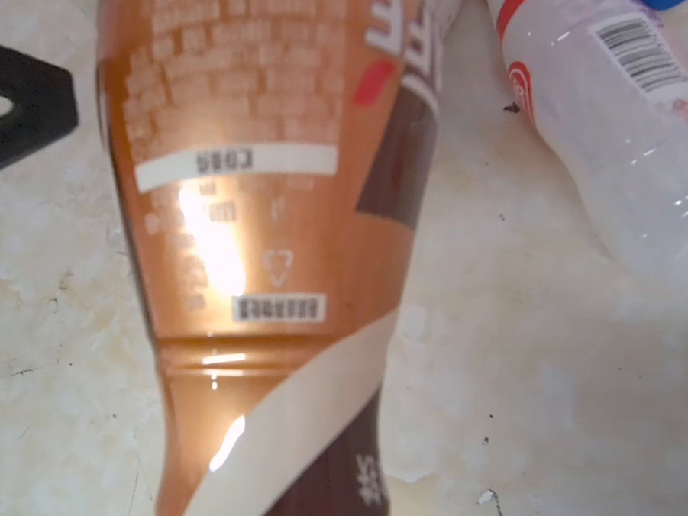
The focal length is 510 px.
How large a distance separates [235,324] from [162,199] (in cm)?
1.8

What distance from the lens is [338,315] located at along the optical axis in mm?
68

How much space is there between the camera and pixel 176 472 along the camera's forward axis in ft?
0.227

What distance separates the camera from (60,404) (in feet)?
0.953

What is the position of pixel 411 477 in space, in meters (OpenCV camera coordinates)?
(0.028, 0.090, 0.225)

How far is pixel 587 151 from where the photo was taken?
0.214m

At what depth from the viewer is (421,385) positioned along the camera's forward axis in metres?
0.240

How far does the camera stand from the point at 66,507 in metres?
0.262

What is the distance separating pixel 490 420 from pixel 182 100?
0.658 ft

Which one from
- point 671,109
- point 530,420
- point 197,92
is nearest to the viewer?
point 197,92

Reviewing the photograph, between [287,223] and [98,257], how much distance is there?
309mm

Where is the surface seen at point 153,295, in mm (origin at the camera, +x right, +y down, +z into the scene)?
(-27, 5, 69)

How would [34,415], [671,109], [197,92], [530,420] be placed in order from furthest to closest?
[34,415], [530,420], [671,109], [197,92]

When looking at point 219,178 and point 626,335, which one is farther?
point 626,335

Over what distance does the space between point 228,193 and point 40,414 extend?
30.3cm

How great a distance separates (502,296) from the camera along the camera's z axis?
9.74 inches

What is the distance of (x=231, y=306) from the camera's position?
65 mm

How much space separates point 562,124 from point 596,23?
39mm

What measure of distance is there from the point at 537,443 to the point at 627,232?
0.279 ft

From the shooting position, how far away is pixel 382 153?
71mm

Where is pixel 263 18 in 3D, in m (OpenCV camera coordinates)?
(-0.010, -0.028, 0.065)

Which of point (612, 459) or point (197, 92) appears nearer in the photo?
point (197, 92)
